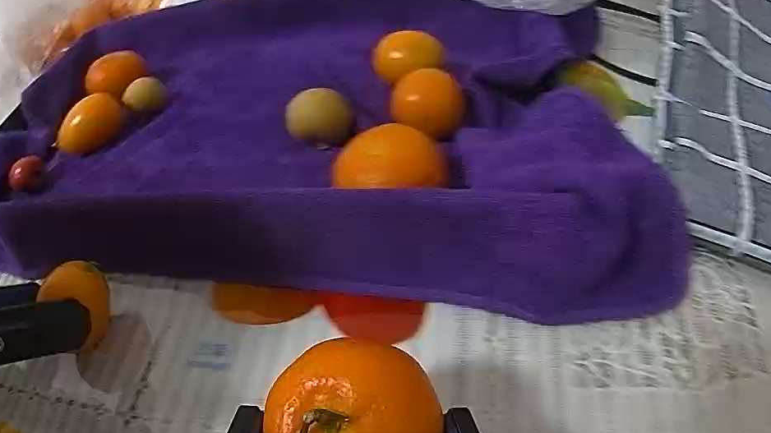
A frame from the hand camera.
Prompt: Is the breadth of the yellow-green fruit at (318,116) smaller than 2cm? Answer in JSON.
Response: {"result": false}

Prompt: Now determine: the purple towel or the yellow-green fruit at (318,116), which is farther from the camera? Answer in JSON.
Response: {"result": "yellow-green fruit"}

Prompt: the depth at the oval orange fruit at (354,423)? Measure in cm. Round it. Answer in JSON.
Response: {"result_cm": 10}

